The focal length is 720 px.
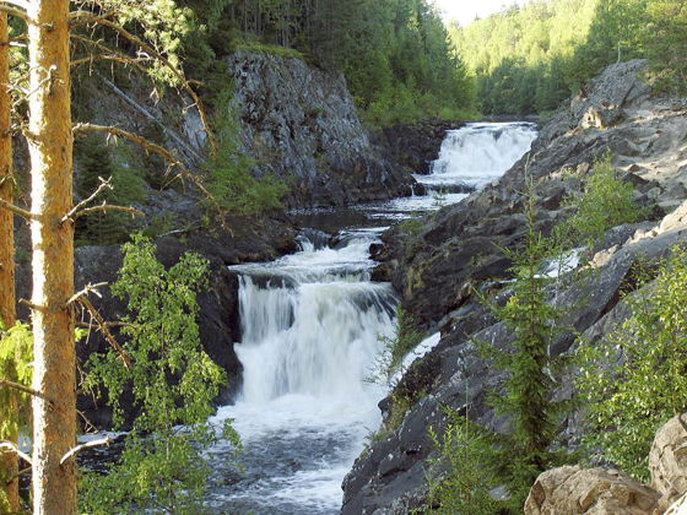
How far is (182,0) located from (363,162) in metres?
15.8

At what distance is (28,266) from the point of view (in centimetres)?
1785

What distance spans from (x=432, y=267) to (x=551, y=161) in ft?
45.1

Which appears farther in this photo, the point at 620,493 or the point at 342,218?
the point at 342,218

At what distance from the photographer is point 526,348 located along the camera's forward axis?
7.34 m

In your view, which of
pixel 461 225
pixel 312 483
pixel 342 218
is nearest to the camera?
pixel 312 483

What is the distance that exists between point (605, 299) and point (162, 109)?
85.3 ft

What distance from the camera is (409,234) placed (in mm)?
27249

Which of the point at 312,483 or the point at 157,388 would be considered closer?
the point at 157,388

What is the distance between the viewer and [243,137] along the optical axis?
38515 millimetres

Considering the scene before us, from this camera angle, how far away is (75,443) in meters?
5.39

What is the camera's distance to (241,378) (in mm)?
20020

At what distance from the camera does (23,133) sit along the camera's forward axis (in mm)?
5026

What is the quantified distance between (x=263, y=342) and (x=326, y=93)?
96.5 feet

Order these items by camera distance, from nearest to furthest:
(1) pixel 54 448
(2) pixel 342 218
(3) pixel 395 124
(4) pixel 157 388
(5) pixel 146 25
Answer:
(1) pixel 54 448, (5) pixel 146 25, (4) pixel 157 388, (2) pixel 342 218, (3) pixel 395 124

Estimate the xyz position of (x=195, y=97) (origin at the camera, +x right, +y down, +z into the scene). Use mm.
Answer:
(-1231, -1333, 5978)

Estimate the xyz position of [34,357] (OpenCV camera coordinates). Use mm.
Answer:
(-2259, 732, 5232)

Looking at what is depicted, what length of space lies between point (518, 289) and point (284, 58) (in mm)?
40079

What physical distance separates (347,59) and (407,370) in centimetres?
4677

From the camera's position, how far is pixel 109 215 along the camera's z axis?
21.3 metres

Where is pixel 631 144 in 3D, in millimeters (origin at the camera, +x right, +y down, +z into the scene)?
(11999, -4736, 30367)

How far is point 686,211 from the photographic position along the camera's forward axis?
47.1 ft

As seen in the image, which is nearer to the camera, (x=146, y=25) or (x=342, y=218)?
(x=146, y=25)
